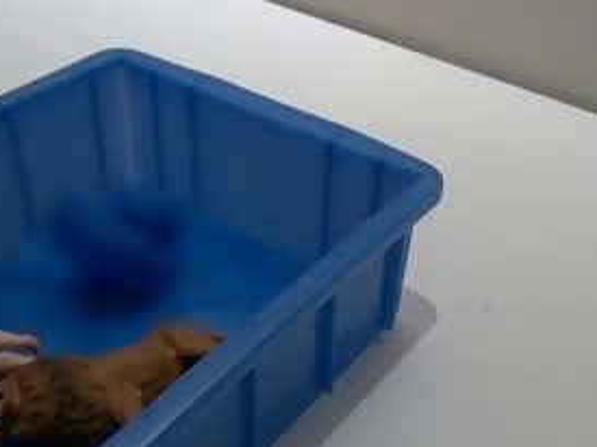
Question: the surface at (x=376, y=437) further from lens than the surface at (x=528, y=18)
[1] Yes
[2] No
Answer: [2]

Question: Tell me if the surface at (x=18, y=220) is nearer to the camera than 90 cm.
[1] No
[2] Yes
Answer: [2]

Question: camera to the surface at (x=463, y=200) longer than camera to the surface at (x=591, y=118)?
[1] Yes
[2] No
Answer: [2]

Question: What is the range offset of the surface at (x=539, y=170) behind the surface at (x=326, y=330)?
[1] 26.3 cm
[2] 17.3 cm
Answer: [2]

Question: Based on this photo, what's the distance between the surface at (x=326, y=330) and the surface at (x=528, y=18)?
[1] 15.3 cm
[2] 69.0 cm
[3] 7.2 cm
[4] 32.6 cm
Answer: [4]

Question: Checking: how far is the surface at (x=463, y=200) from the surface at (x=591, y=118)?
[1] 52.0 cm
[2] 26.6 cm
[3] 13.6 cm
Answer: [3]

